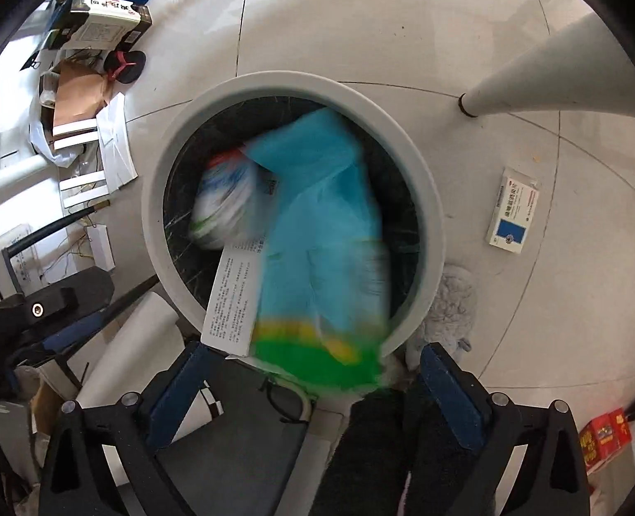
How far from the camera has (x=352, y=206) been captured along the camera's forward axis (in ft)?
0.591

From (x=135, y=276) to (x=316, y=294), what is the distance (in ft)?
2.510

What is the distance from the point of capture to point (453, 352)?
0.380 meters

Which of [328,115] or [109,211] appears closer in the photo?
[328,115]

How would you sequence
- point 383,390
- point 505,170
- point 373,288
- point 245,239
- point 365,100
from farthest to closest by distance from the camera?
point 383,390 → point 505,170 → point 245,239 → point 373,288 → point 365,100

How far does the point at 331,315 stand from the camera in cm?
17.8

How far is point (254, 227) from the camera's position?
0.223 meters

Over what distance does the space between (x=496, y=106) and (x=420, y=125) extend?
0.146 metres

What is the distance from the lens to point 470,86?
283 millimetres

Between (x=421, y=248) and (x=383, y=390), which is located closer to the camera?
(x=421, y=248)

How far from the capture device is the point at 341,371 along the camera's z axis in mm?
174

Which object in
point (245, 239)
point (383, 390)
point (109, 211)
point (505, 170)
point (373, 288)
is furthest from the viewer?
point (109, 211)

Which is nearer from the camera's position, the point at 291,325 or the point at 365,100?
the point at 365,100

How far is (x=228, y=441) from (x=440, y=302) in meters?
0.556

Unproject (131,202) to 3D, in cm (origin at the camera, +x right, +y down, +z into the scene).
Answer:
(-51.0, -16.1, 55.5)

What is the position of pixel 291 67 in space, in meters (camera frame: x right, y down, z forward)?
(-0.044, -0.328, 0.346)

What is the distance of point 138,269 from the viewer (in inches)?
25.69

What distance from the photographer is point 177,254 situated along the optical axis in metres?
0.235

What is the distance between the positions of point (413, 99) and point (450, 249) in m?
0.258

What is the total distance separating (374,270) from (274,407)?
0.570 metres

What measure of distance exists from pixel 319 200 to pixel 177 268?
0.535 ft

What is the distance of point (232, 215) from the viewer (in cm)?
21.5

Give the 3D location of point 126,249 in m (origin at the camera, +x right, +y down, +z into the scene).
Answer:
(-0.599, -0.036, 0.637)
